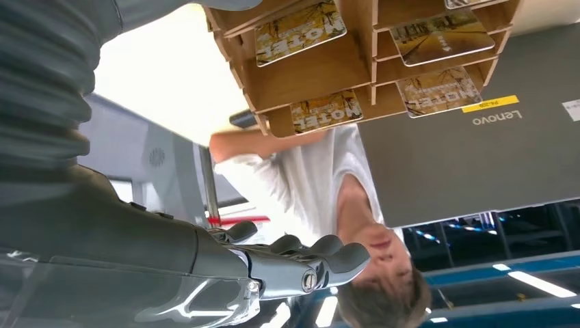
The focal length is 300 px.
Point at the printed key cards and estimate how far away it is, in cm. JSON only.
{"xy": [301, 31], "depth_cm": 16.5}
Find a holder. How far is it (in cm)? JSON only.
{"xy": [321, 67], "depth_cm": 23.2}
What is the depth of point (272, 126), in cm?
25.6
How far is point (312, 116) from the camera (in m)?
0.22
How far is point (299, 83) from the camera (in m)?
0.23
